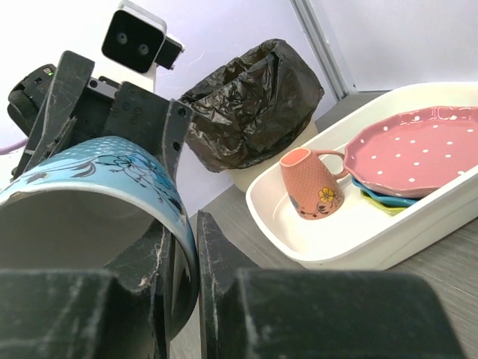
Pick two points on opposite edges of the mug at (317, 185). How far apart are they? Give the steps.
Actual span ≈ 11.2 cm
Edge pixels: (308, 149), (325, 216)
Apparent span = √((325 - 308)² + (216 - 149)²) = 69 px
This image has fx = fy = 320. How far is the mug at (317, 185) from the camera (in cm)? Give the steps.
Depth = focal length · actual span / apparent span = 320 · 11.2 / 69 = 51.9 cm
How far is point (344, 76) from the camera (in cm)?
87.7
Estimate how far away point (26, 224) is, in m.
0.13
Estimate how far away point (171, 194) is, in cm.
12.7
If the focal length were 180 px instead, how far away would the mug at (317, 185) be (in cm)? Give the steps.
Depth = focal length · actual span / apparent span = 180 · 11.2 / 69 = 29.2 cm
